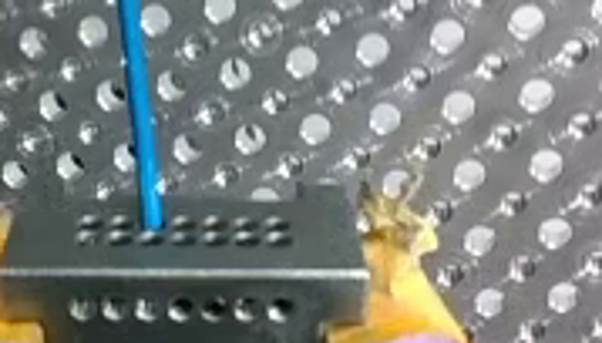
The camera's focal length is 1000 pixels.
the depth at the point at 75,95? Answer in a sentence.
Along the camera's viewing axis, the point at 75,95 is 307 mm out.
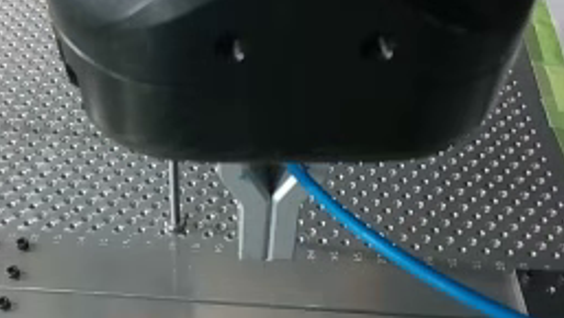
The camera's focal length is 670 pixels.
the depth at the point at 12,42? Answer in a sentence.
Along the camera's viewing axis, the point at 12,42 is 754 mm out.
